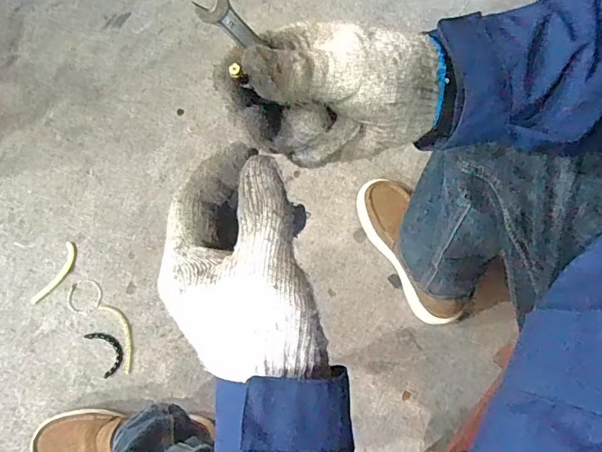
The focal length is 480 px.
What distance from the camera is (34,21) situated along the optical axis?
101.2 cm

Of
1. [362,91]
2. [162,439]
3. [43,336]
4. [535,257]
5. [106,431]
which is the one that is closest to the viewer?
[362,91]

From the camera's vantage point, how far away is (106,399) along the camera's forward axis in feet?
2.548

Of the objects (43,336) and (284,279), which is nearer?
(284,279)

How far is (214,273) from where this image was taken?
0.253m

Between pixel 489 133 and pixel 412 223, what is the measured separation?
0.374 m

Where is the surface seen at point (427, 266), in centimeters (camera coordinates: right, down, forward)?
(19.2, 6.2, 74.0)

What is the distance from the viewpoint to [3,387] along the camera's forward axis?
77.4 centimetres

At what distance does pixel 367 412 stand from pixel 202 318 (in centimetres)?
62.3

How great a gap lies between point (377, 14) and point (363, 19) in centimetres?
3.2

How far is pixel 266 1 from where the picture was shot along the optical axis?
3.489 ft

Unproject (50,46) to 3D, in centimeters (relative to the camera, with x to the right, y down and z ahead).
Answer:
(-53.7, -38.5, 99.9)

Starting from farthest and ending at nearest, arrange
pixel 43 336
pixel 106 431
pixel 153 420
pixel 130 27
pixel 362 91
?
pixel 130 27
pixel 43 336
pixel 106 431
pixel 153 420
pixel 362 91

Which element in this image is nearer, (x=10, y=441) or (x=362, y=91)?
(x=362, y=91)

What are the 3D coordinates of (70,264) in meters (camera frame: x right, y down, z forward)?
(-0.414, 0.069, 0.846)

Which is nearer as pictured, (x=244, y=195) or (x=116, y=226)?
(x=244, y=195)

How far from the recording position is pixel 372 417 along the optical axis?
79.7 centimetres

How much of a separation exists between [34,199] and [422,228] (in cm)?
70.0

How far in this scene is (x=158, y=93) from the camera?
983 millimetres

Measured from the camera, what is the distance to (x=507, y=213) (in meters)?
0.461

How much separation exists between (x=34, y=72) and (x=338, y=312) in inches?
31.15

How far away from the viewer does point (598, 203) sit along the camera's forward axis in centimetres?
41.3

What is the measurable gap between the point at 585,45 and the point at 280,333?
10.41 inches
